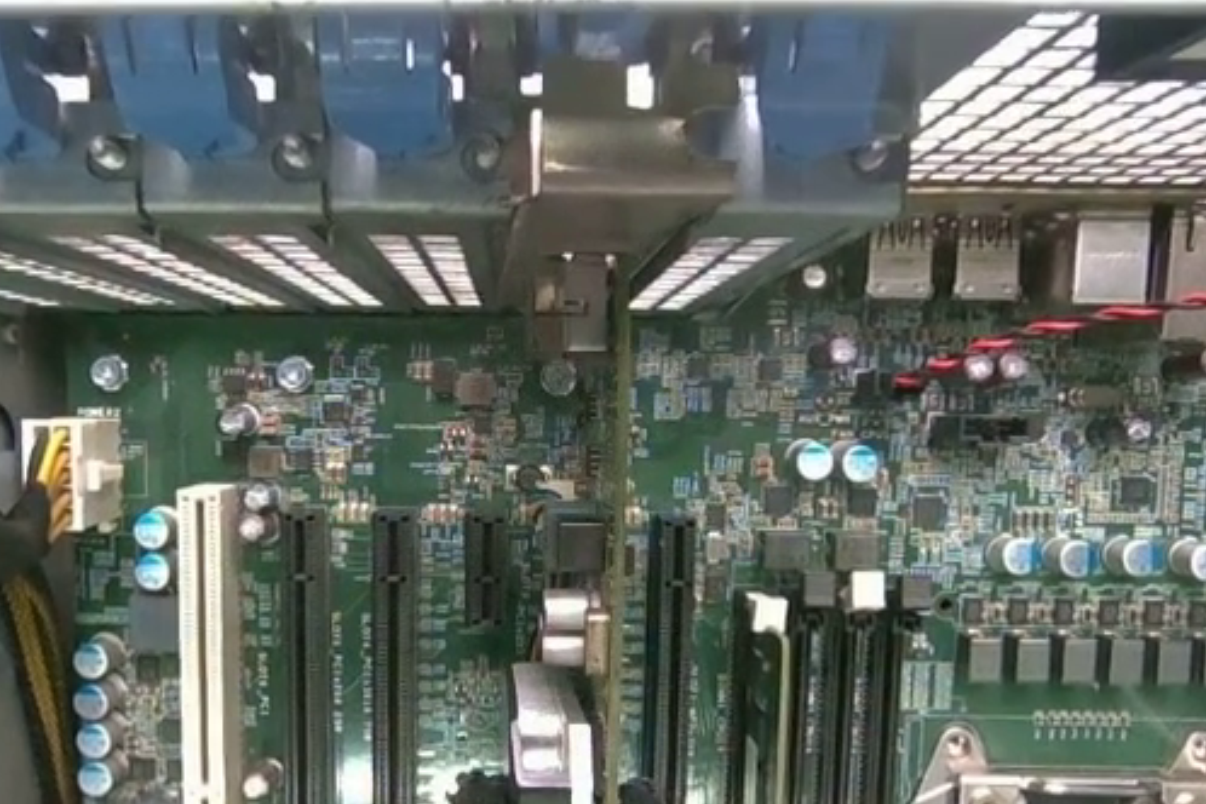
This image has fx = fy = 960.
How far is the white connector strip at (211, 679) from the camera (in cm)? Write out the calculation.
True span ~ 1.3 cm
Edges: (180, 681), (240, 679)
Span in pixels = sqrt((240 - 180)**2 + (681 - 679)**2) = 60 px
Distance = focal length * true span / span in pixels = 960 * 1.3 / 60 = 20.8 cm
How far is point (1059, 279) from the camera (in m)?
0.188
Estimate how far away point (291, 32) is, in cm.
9.9
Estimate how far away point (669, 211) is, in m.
0.108
